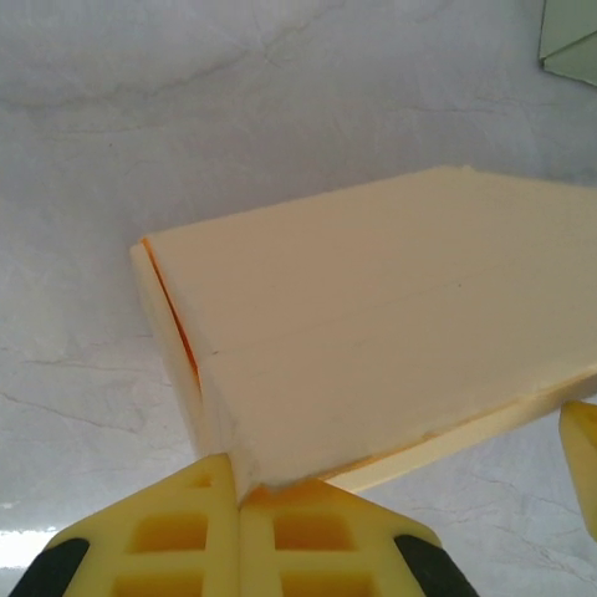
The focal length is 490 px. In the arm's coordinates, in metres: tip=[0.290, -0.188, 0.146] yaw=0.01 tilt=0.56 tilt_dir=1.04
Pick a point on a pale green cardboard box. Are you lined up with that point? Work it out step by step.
Pale green cardboard box: pixel (588, 36)
Spot straight below the gripper: (147, 384)
Gap right in the image ≈ 0.211 m
Gap up in the image ≈ 0.166 m
Image right, in the arm's axes = (cos(yaw), sin(yaw)) = (cos(0.01), sin(0.01)) = (1.000, 0.010)
Image up, in the arm's axes = (-sin(yaw), cos(yaw)) = (-0.010, 1.000)
Move = gap right × image right + gap up × image up = 0.211 × (1.000, 0.010) + 0.166 × (-0.010, 1.000) = (0.209, 0.168) m
Goal = tip + move = (0.290, -0.188) + (0.209, 0.168) = (0.499, -0.020) m
Distance to move = √(0.209² + 0.168²) = 0.268 m
Lined up (within 0.02 m)? 0.268 ≥ 0.02, so no
